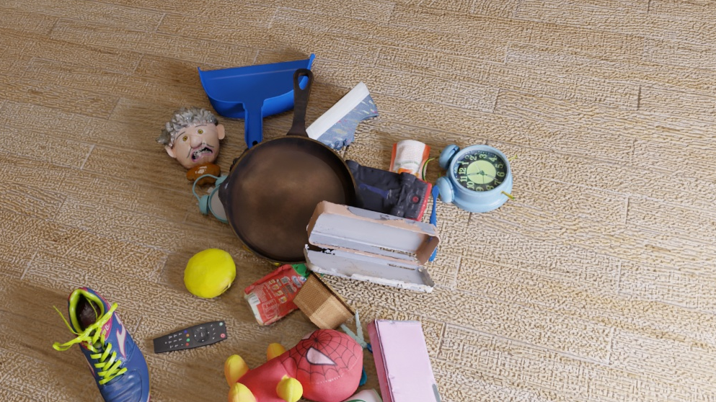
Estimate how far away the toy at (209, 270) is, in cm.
115.2
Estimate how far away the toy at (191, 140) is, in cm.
127.2
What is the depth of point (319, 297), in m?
1.032
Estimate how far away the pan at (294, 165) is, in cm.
115.9
